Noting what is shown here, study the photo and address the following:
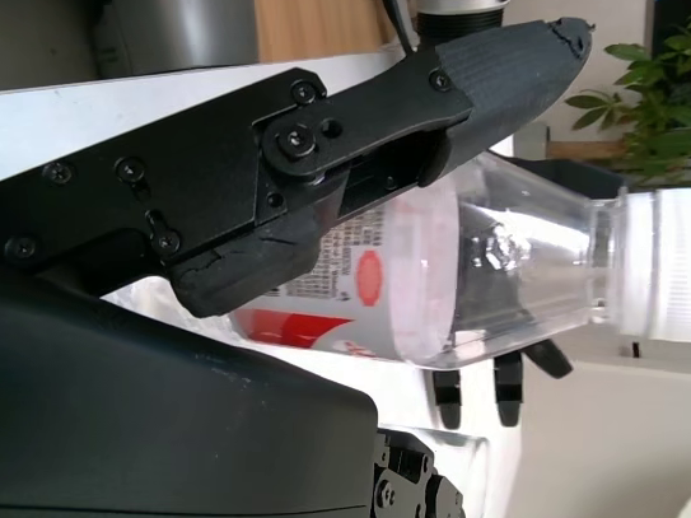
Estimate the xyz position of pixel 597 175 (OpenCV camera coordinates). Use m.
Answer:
(0.176, -0.058, 0.349)

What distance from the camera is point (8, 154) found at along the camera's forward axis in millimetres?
149

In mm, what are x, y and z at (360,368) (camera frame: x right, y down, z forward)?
(11, 78, 357)

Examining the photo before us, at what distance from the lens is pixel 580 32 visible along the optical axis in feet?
0.314

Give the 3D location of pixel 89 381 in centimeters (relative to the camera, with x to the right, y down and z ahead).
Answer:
(-2.8, 1.3, 5.4)

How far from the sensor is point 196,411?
64 millimetres

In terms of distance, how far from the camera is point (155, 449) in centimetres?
5.9

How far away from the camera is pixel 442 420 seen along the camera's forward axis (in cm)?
48.1

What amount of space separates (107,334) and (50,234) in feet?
0.059

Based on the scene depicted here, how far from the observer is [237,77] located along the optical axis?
23.8 centimetres

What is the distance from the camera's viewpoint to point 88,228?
0.215 feet

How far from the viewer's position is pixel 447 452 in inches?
13.18

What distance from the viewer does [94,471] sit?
0.177ft
